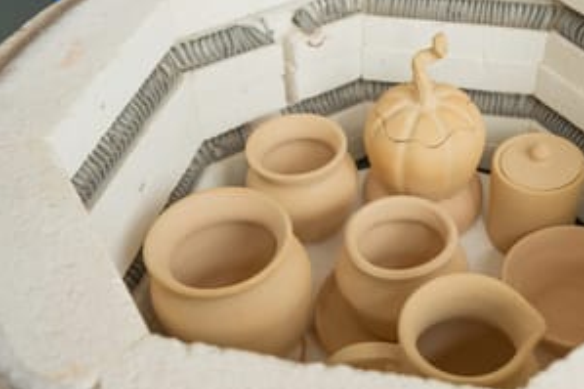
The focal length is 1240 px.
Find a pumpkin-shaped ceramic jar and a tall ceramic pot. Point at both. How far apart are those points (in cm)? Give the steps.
Pumpkin-shaped ceramic jar: pixel (424, 133), depth ~ 83.7 cm
Tall ceramic pot: pixel (229, 272), depth ~ 81.9 cm
Difference across the image ~ 16.0 cm
Depth difference = 83.7 - 81.9 = 1.8 cm
Distance = sqrt(difference across the image**2 + depth difference**2) = sqrt(16.0**2 + 1.8**2) = 16.1 cm
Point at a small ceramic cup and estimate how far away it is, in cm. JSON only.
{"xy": [459, 335], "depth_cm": 77.2}
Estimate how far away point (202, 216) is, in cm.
79.3
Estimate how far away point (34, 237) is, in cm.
68.9
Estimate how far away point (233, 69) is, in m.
0.888
